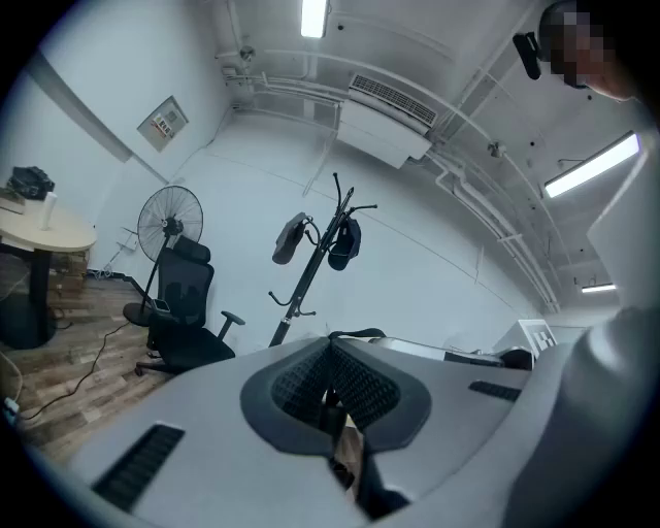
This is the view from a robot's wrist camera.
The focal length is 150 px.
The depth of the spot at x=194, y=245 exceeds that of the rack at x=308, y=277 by 0.42 meters.
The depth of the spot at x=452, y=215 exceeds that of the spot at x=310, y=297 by 0.43 meters.
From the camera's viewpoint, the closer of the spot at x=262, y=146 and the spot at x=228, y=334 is the spot at x=228, y=334.
